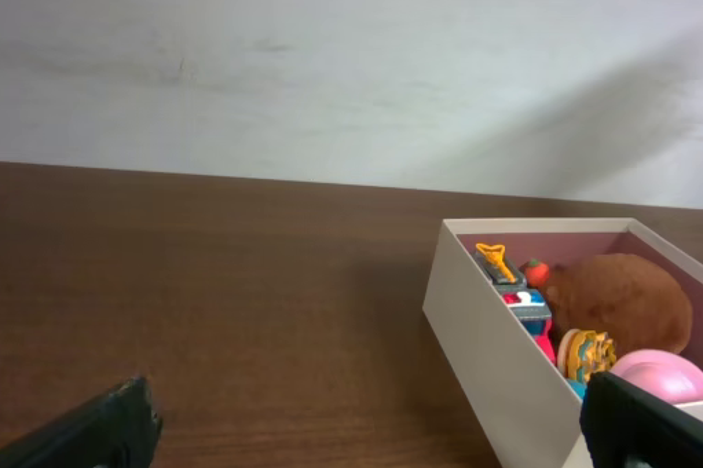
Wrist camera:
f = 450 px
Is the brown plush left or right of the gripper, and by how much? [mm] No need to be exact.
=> 180 mm to the right
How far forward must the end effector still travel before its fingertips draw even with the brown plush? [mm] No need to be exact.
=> roughly 212 mm
